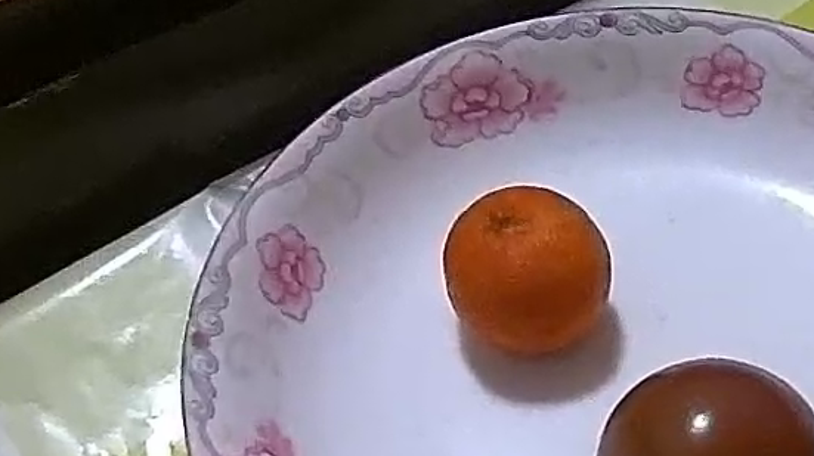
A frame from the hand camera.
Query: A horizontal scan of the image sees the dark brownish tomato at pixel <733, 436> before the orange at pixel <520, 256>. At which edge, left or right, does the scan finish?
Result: left
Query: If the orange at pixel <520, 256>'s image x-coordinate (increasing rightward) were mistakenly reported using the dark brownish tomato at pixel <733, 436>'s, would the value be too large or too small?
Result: too large
